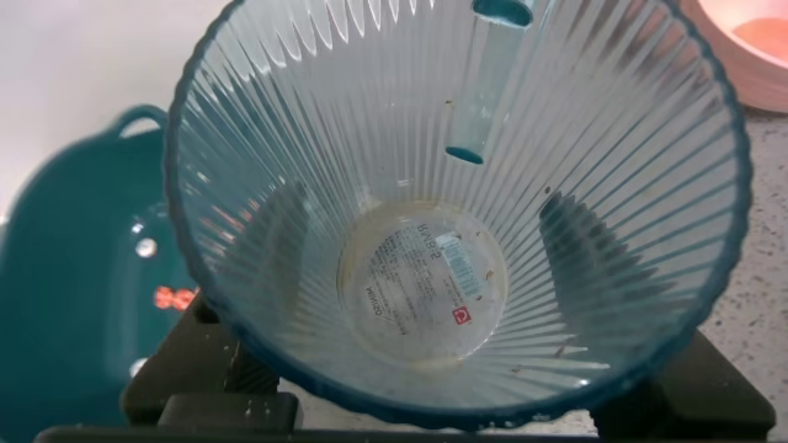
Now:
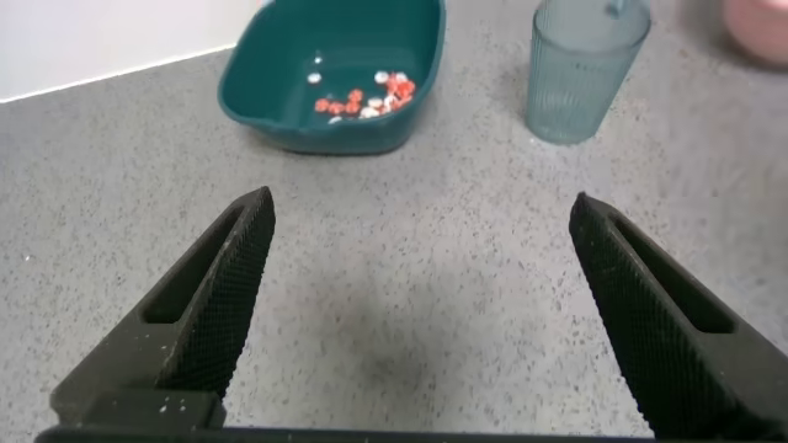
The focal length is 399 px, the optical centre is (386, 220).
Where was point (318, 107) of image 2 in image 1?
[159, 301]
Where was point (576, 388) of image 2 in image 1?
out of view
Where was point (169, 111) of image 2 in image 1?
out of view
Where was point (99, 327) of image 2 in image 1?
out of view
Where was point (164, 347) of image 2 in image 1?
on the gripper
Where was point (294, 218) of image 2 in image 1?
out of view
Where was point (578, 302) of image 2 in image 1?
out of view
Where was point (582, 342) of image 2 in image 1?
out of view
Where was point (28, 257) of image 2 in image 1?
out of view
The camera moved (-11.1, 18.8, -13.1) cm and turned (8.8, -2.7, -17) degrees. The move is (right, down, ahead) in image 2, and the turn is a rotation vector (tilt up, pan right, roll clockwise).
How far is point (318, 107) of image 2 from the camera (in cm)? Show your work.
Same point in image 1: (159, 301)
Lens distortion: small
With the camera's turn undone = (159, 301) rotated by (-8.8, 2.7, 17) degrees = (154, 294)
Disparity in y = 294 - 107 = 187 px
Pixels from centre = 294 - 220 = 74 px
Depth = (focal length * move down - pixels from centre * move ahead) / disparity = (399 * 18.8 - 74 * (-13.1)) / 187 = (7501.2 - (-969.4)) / 187 = 8470.6 / 187 = 45.3 cm
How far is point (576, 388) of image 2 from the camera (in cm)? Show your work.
Same point in image 1: out of view, so can't triangulate
Depth ~ 27.3 cm
